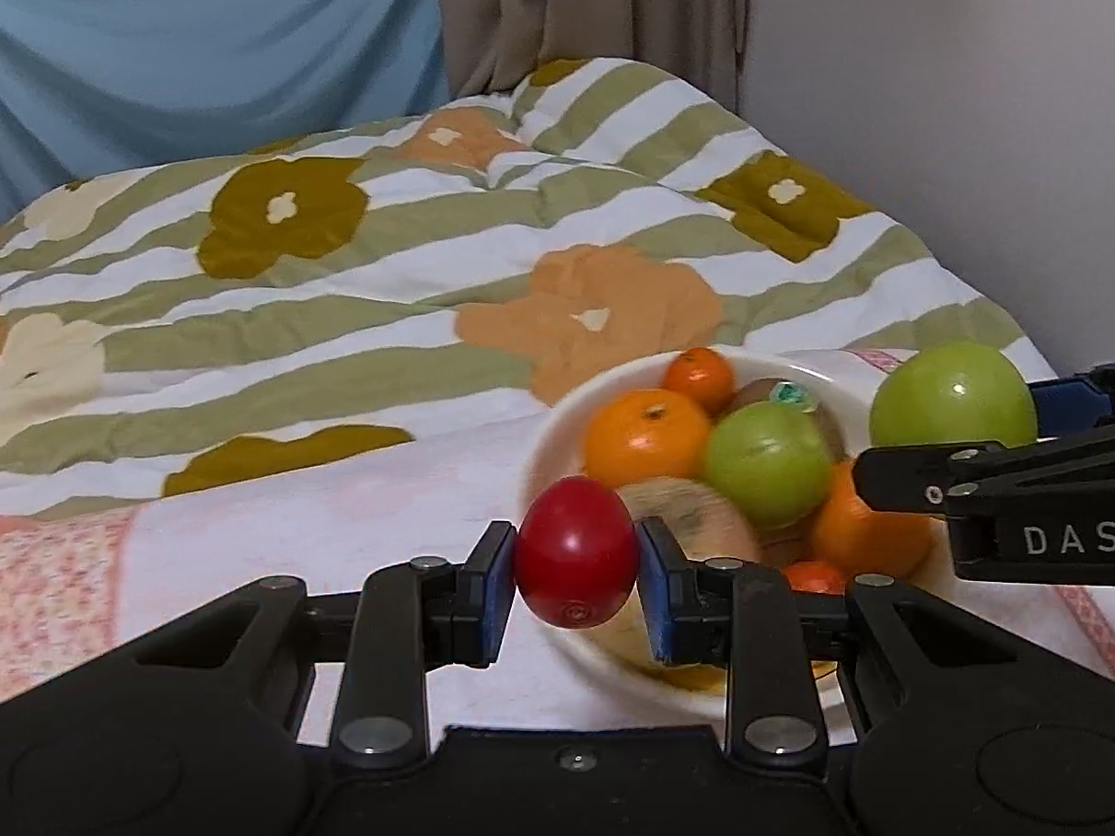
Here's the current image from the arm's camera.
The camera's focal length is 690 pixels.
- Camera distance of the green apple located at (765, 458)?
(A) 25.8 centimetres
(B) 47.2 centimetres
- (A)
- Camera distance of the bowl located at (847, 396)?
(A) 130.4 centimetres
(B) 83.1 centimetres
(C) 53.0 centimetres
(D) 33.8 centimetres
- (D)
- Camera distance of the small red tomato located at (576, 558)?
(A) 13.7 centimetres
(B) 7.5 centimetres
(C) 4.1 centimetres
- (A)
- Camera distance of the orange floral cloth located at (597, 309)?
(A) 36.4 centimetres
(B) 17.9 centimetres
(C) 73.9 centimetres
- (C)
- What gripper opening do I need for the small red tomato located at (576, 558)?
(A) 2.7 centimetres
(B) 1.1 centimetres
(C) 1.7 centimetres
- (A)
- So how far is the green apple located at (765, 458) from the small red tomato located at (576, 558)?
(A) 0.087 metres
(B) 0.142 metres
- (B)
